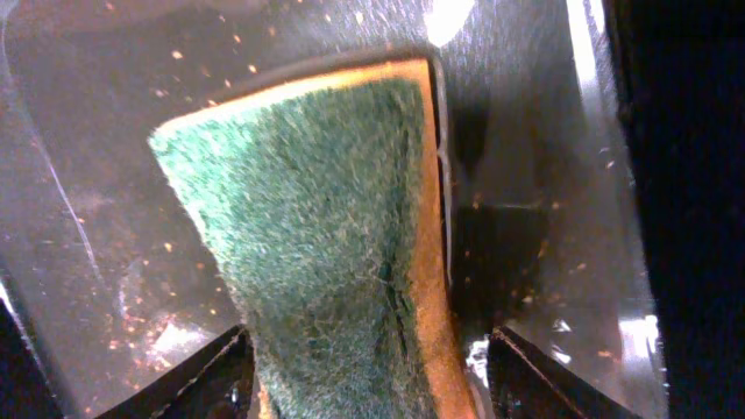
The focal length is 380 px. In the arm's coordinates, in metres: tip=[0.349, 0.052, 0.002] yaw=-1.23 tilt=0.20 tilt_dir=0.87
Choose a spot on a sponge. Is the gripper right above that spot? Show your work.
Sponge: at (298, 164)
Going straight down, the gripper lands at: (368, 346)
Gap right in the picture ≈ -0.009 m
Gap up in the picture ≈ 0.049 m
Picture right, in the arm's axes = (cos(yaw), sin(yaw)) = (cos(-1.23), sin(-1.23)) = (0.334, -0.942)
Picture up, in the arm's axes = (-sin(yaw), cos(yaw)) = (0.942, 0.334)
Move = gap right × picture right + gap up × picture up = -0.009 × (0.334, -0.942) + 0.049 × (0.942, 0.334) = (0.043, 0.025) m
New position = tip + move = (0.349, 0.052) + (0.043, 0.025) = (0.392, 0.077) m
Distance to move = √(0.043² + 0.025²) = 0.050 m
Lined up (within 0.02 m)? 0.050 ≥ 0.02, so no
